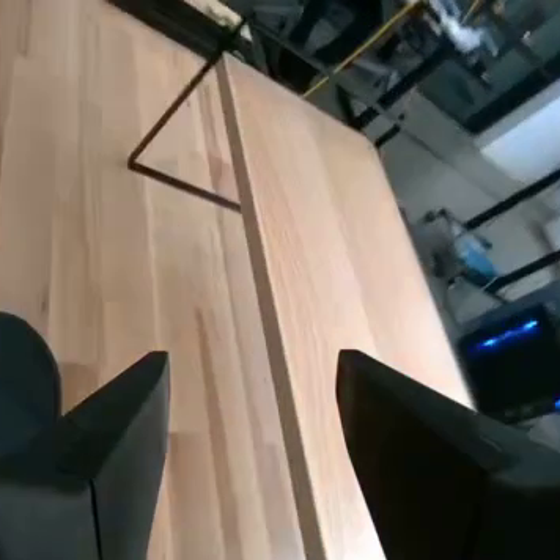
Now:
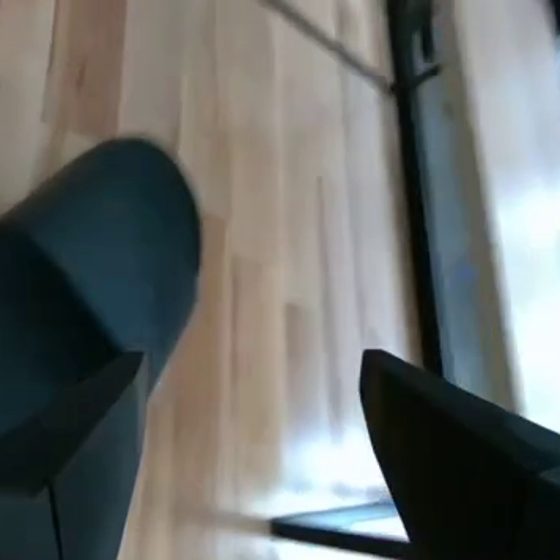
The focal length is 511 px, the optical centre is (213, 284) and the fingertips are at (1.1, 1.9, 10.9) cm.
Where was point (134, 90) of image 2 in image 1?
[1, 273]
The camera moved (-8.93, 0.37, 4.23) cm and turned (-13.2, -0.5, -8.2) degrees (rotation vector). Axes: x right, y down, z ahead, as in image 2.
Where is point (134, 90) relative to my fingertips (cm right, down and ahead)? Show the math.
Same point in image 1: (1, 273)
Lens distortion: small
Corrected for the turn = (1, 273) rotated by (13.2, 0.5, 8.2) degrees = (10, 122)
Disparity in x = 10 - 134 = -124 px
Pixels from centre = 10 - 213 = -203 px
Depth = (focal length * move right - pixels from centre * move ahead) / disparity = (511 * (-8.93) - (-203) * 4.23) / (-124) = (-4563.23 - (-858.69)) / (-124) = -3704.54 / (-124) = 29.9 cm
Right of the camera = (x - centre x) * depth / focal length = (134 - 213) * 29.9 / 511 = -4.6 cm
Down from the camera = (y - centre y) * depth / focal length = (90 - 284) * 29.9 / 511 = -11.4 cm
From the fingertips = (right, down, depth) - fingertips = (-4.6, -11.4, 29.9) - (1.1, 1.9, 10.9) = (-5.7, -13.3, 19.0) cm
Is that point where the fingertips would close? no
